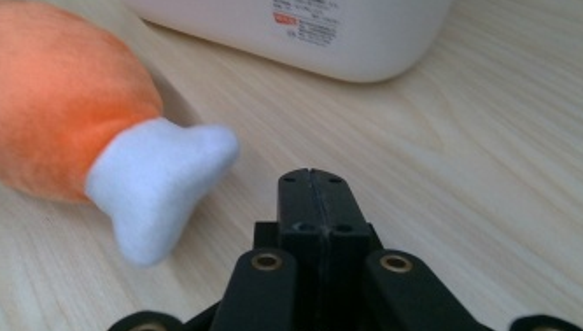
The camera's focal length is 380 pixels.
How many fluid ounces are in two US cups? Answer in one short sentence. Two US cups hold 16 US fluid ounces.
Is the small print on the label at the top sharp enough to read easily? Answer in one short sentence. The small print is too blurry to read easily.
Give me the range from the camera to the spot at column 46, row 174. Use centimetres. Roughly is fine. 12
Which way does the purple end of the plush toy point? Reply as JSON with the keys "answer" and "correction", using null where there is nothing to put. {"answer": null, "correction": "The plush toy has no purple end; its bone-shaped end is white or pale bluish-white."}
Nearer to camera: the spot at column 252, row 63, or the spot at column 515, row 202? spot at column 515, row 202
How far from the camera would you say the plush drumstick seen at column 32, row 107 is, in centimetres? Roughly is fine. 11
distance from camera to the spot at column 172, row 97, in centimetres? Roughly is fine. 18
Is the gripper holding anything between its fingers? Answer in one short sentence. No, the gripper's fingers are closed together with nothing between them.
